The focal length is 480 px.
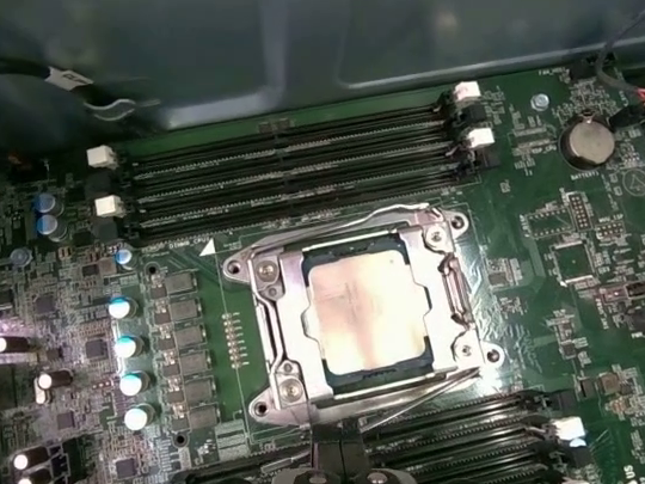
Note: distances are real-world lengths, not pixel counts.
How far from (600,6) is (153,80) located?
0.562 feet

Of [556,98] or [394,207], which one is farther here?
[556,98]

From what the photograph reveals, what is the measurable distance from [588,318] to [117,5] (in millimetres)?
205

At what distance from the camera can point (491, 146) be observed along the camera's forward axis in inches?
7.61

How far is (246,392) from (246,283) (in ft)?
0.14

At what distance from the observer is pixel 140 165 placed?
0.19 meters

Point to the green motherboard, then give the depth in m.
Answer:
[550, 226], 0.204 m

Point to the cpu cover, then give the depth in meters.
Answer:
(284, 330), 0.180 meters

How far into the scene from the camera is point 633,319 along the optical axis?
0.20 meters

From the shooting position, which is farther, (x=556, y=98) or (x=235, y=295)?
(x=556, y=98)

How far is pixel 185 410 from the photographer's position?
6.91 inches

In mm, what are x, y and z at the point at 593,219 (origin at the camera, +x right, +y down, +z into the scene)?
(116, -10, 207)

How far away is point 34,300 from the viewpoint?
7.08 inches

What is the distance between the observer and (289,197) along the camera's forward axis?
0.647 ft

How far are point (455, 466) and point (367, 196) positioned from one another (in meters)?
0.11

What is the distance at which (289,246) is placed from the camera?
189 mm

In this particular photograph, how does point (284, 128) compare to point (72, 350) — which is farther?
point (284, 128)

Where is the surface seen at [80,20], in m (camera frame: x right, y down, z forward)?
(-0.070, -0.064, 0.136)

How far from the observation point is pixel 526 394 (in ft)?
0.60
